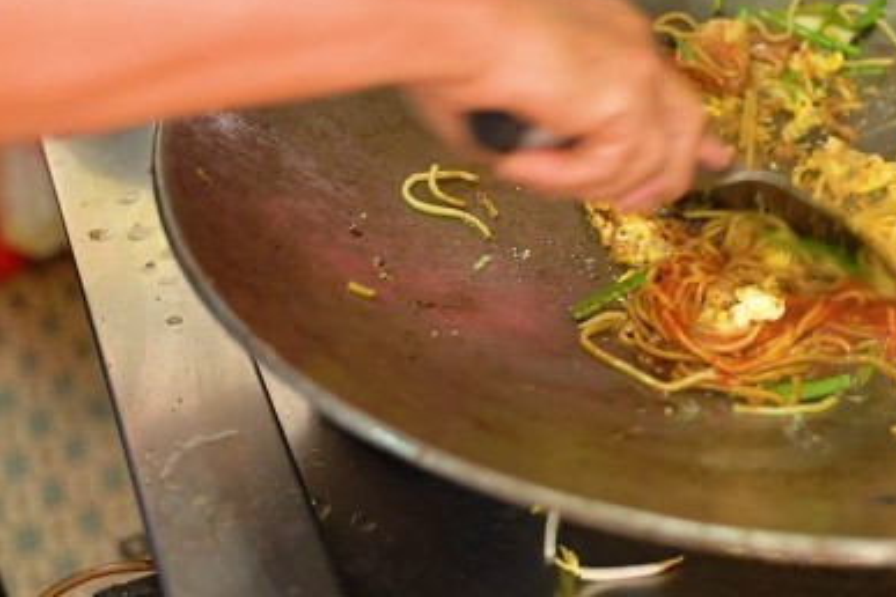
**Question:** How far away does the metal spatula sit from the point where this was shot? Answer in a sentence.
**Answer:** The camera's distance to the metal spatula comes out to 0.940 m.

